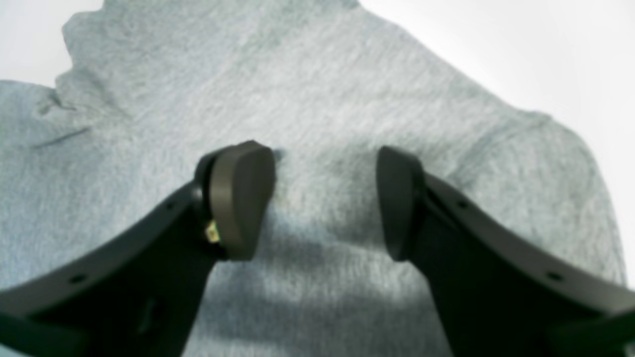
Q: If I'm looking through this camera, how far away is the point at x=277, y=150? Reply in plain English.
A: Around 0.112 meters.
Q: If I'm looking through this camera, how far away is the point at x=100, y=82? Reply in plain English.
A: Around 0.136 meters.
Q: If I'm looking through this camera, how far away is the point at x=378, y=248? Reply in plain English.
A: Around 0.098 meters.
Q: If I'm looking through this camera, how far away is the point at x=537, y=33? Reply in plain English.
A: Around 0.097 meters.
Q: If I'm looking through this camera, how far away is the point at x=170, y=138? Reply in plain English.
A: Around 0.122 meters.
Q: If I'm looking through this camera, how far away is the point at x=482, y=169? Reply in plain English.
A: Around 0.088 meters.
